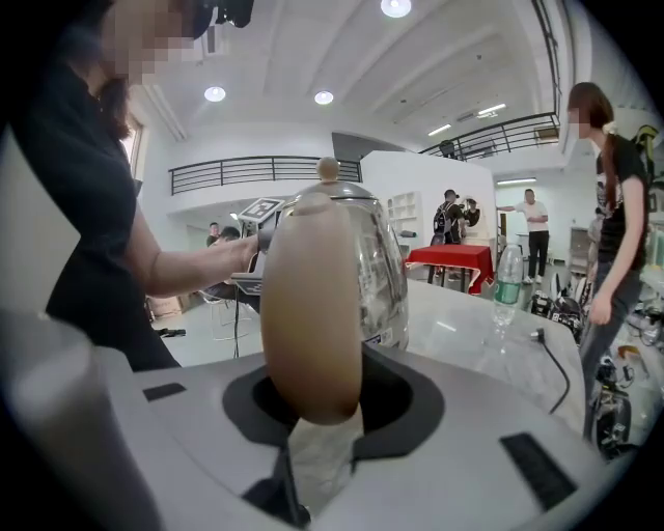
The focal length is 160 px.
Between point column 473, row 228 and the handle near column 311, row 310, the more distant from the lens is point column 473, row 228.
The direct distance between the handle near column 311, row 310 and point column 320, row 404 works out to 0.05 meters.
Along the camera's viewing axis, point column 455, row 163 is 2.44 meters out.
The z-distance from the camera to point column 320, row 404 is 0.06 meters.
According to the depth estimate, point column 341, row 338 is 0.06 meters from the camera.
